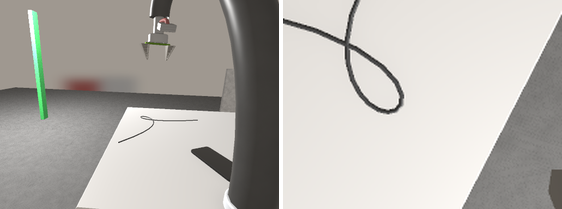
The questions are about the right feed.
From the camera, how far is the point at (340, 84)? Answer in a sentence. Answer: The distance from the camera to the point at (340, 84) is 0.407 meters.
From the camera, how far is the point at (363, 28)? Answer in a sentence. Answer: The distance from the camera to the point at (363, 28) is 0.387 meters.
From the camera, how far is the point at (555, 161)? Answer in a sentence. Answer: The distance from the camera to the point at (555, 161) is 1.251 meters.
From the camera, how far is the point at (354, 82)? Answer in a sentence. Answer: The distance from the camera to the point at (354, 82) is 0.403 meters.
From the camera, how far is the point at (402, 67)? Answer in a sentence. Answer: The distance from the camera to the point at (402, 67) is 0.406 meters.
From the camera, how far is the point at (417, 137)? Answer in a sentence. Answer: The distance from the camera to the point at (417, 137) is 0.436 meters.
